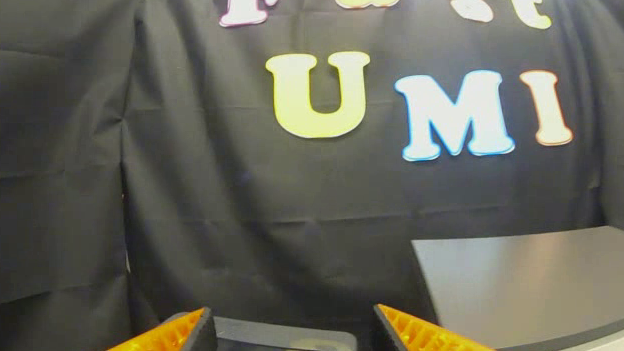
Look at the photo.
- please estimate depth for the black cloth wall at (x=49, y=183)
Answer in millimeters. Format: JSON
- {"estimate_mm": 655}
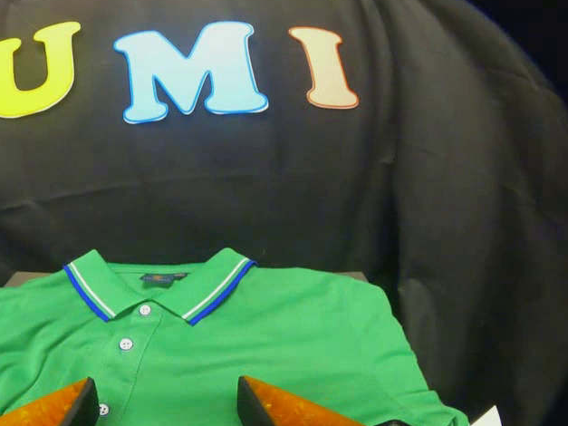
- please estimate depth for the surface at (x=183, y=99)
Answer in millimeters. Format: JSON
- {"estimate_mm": 655}
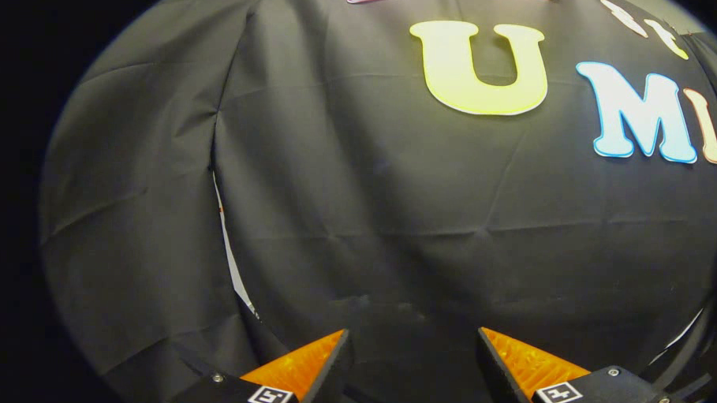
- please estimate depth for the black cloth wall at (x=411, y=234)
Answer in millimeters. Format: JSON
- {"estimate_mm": 507}
